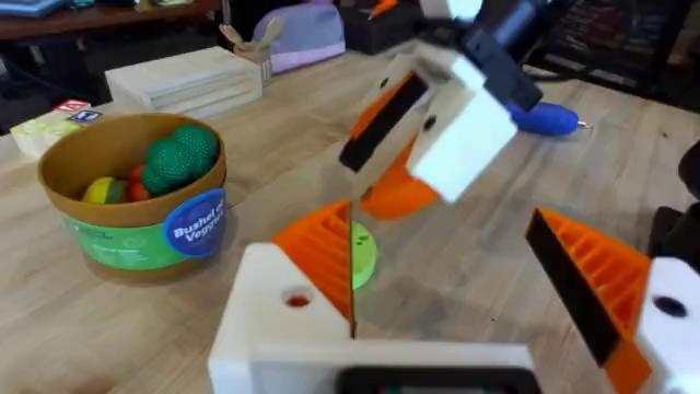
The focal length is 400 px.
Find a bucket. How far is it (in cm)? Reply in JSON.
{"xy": [132, 250], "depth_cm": 31.5}
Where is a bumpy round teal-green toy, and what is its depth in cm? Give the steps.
Position in the image: (181, 154)
Endpoints: (141, 179), (216, 138)
Size in pixels = sqrt((216 - 141)**2 + (179 - 138)**2) = 85 px
Actual size ~ 7.1 cm
Depth = focal length * actual size / size in pixels = 400 * 7.1 / 85 = 33.4 cm
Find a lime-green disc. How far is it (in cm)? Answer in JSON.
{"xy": [363, 240], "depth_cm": 39.4}
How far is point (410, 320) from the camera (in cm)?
34.4
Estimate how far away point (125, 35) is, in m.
2.963
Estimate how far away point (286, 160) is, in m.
0.523
